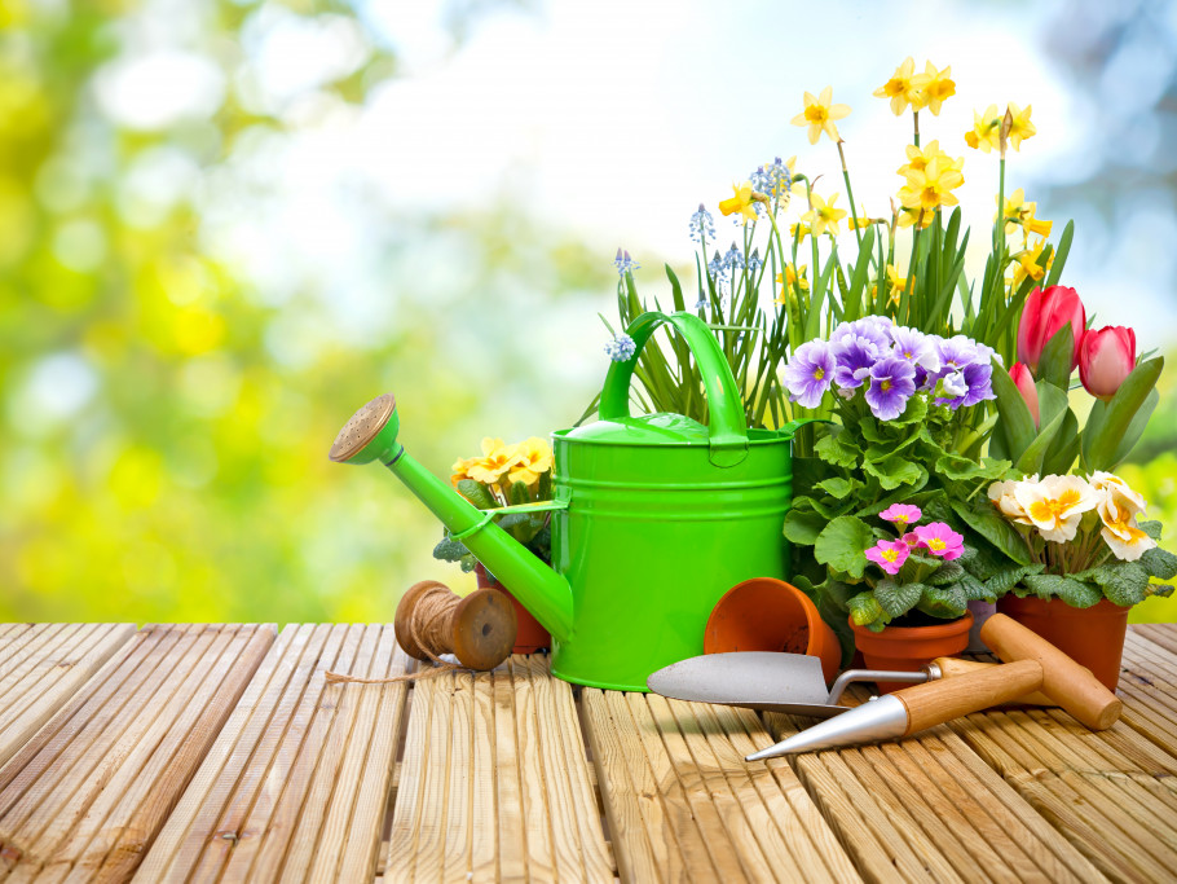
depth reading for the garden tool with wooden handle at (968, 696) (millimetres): 1065
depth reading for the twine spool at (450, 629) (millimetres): 1218
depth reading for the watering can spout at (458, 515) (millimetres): 1152
